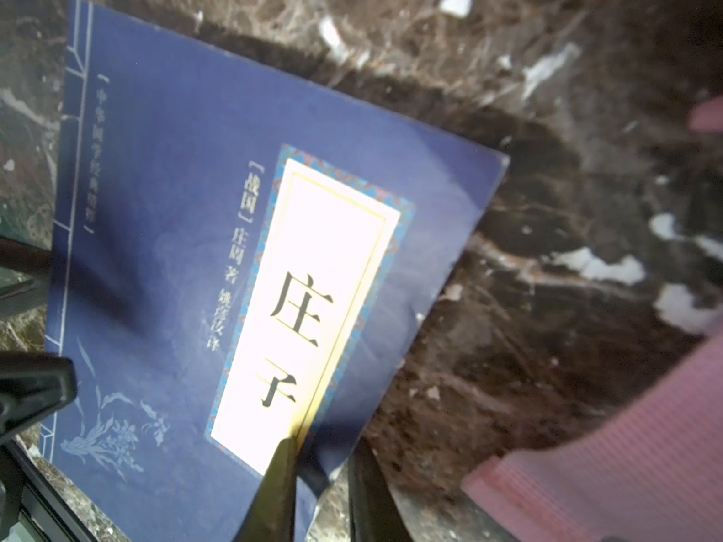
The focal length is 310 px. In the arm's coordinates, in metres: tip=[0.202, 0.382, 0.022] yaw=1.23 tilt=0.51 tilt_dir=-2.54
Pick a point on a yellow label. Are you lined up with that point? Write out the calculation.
Yellow label: pixel (331, 230)
Where the gripper would land: (316, 454)
Error right in the picture ≈ 0.006 m
Error up in the picture ≈ 0.063 m
Picture right, in the arm's axes = (cos(yaw), sin(yaw)) = (cos(1.23), sin(1.23)) = (0.334, 0.942)
Picture up, in the arm's axes = (-sin(yaw), cos(yaw)) = (-0.942, 0.334)
Move = error right × picture right + error up × picture up = 0.006 × (0.334, 0.942) + 0.063 × (-0.942, 0.334) = (-0.057, 0.027) m
Target = tip + move = (0.202, 0.382) + (-0.057, 0.027) = (0.145, 0.409) m
Distance to move = √((-0.057)² + 0.027²) = 0.063 m
Lined up (within 0.02 m)? 0.063 ≥ 0.02, so no
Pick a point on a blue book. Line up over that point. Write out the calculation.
Blue book: pixel (267, 215)
Where the gripper would land: (316, 454)
Error right in the picture ≈ -0.011 m
Error up in the picture ≈ 0.067 m
Picture right, in the arm's axes = (cos(yaw), sin(yaw)) = (cos(1.23), sin(1.23)) = (0.334, 0.942)
Picture up, in the arm's axes = (-sin(yaw), cos(yaw)) = (-0.942, 0.334)
Move = error right × picture right + error up × picture up = -0.011 × (0.334, 0.942) + 0.067 × (-0.942, 0.334) = (-0.067, 0.012) m
Target = tip + move = (0.202, 0.382) + (-0.067, 0.012) = (0.135, 0.394) m
Distance to move = √((-0.067)² + 0.012²) = 0.068 m
Lined up before the move (within 0.02 m)? 0.068 ≥ 0.02, so no
